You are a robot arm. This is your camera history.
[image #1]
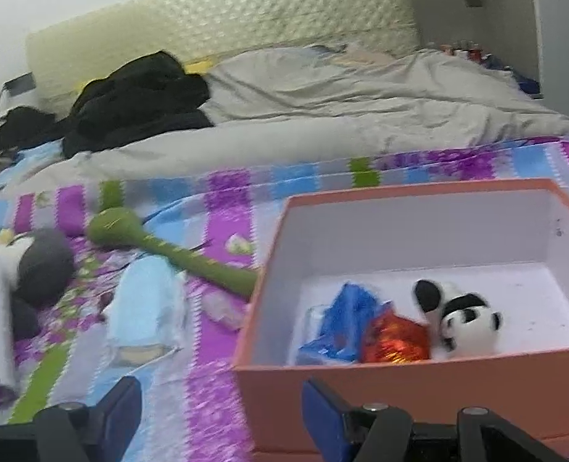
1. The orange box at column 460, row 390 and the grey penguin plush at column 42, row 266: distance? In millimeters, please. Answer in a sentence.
Between the orange box at column 460, row 390 and the grey penguin plush at column 42, row 266, the distance is 582mm.
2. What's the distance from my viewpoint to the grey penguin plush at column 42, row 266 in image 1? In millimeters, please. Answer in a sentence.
The distance between the lens and the grey penguin plush at column 42, row 266 in image 1 is 606mm.
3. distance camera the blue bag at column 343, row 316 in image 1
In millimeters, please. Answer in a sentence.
The camera's distance to the blue bag at column 343, row 316 in image 1 comes out to 421mm.
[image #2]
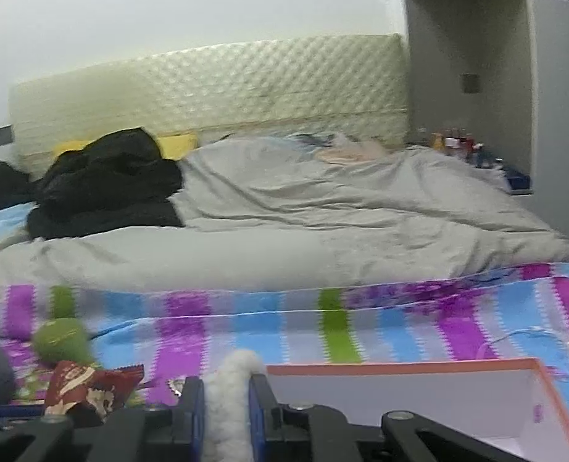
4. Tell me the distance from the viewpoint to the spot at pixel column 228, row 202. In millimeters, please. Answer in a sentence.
The z-distance from the camera to the spot at pixel column 228, row 202 is 1129mm.
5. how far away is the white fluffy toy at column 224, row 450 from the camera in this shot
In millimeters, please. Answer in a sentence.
The white fluffy toy at column 224, row 450 sits 117mm from the camera.
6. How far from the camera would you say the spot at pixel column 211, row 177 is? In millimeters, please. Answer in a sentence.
The distance between the lens and the spot at pixel column 211, row 177 is 1181mm.
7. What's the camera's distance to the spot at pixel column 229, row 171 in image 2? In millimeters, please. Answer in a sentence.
The spot at pixel column 229, row 171 in image 2 has a depth from the camera of 1179mm.
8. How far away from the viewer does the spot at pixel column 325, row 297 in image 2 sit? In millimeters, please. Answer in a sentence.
Along the camera's viewing axis, the spot at pixel column 325, row 297 in image 2 is 751mm out.
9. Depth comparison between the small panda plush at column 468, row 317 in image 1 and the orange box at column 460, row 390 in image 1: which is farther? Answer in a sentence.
Comparing how far the small panda plush at column 468, row 317 in image 1 and the orange box at column 460, row 390 in image 1 are from the camera, the farther is the small panda plush.
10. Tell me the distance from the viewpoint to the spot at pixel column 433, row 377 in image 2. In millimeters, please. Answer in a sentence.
The camera sees the spot at pixel column 433, row 377 in image 2 at a depth of 447mm.
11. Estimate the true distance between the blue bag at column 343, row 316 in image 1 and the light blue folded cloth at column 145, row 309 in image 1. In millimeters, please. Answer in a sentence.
Between the blue bag at column 343, row 316 in image 1 and the light blue folded cloth at column 145, row 309 in image 1, the distance is 253mm.
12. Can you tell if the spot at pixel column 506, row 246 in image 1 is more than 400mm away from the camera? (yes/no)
Yes.
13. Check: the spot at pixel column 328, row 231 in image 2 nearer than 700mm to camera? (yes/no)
No.
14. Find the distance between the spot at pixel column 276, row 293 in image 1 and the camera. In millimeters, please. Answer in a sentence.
The spot at pixel column 276, row 293 in image 1 sits 432mm from the camera.
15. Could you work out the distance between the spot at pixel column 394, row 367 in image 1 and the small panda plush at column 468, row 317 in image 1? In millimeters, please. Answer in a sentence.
distance from the spot at pixel column 394, row 367 in image 1 to the small panda plush at column 468, row 317 in image 1 is roughly 153mm
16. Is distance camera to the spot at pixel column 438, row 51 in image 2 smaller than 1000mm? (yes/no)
No.
